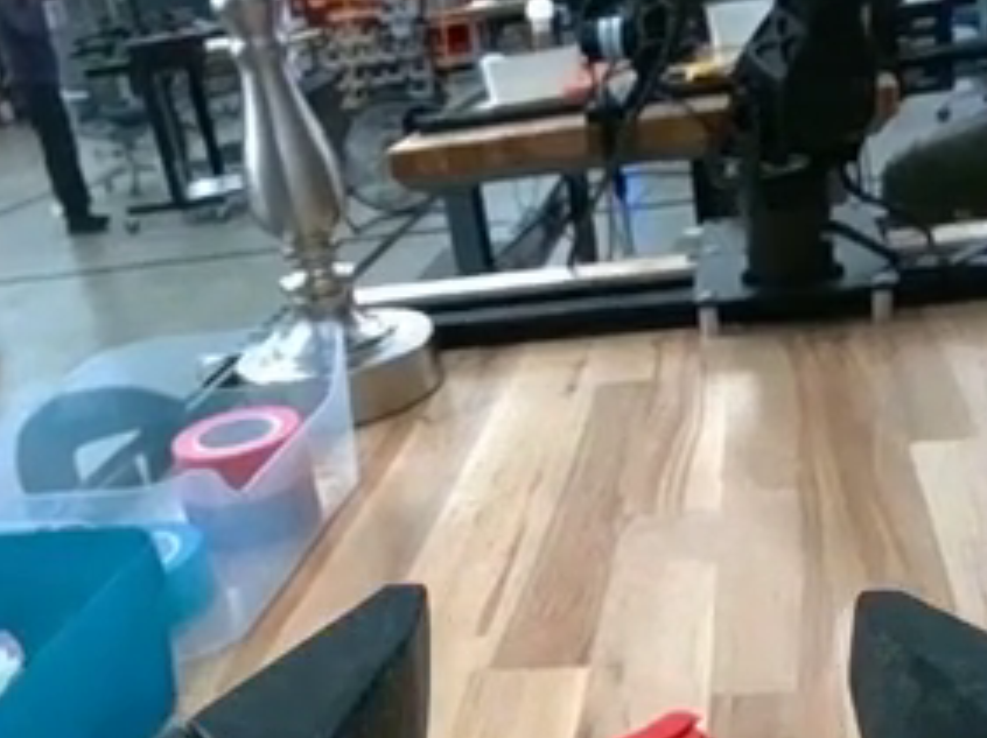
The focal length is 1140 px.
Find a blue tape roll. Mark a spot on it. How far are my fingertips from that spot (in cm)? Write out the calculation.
Where the fingertips would meet: pixel (649, 665), depth ~ 11.0 cm
Blue tape roll: pixel (190, 578), depth ~ 46.2 cm
Ahead = object depth - fingertip depth = 46.2 - 11.0 = 35.2 cm
Right of the fingertips ~ -15.4 cm
Down from the fingertips ~ 2.7 cm
Total distance = sqrt(ahead**2 + right**2 + down**2) = sqrt(35.2**2 + (-15.4)**2 + 2.7**2) = 38.5 cm
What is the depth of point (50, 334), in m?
4.40
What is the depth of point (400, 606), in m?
0.10
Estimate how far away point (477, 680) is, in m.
0.43
